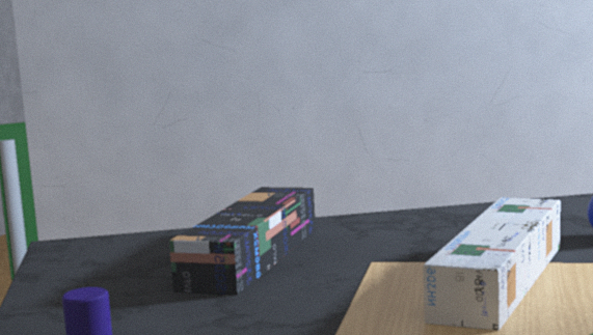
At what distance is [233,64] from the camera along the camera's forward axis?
1003 mm

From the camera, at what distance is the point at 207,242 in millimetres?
681

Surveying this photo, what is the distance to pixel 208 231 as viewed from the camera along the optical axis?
707 millimetres

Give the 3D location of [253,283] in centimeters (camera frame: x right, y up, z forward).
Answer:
(-3.1, -8.3, 70.7)

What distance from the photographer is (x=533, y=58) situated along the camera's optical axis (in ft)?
3.435

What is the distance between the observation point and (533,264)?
66.2 cm

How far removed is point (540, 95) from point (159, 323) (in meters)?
0.577

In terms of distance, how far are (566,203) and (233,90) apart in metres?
0.350

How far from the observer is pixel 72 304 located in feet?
1.940

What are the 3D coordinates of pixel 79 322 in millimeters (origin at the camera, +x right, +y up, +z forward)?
(-129, -92, 592)

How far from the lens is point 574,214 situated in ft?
2.814

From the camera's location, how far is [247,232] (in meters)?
0.699

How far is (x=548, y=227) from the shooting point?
2.321 feet

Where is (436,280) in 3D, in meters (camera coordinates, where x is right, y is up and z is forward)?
(0.085, -0.069, 0.592)
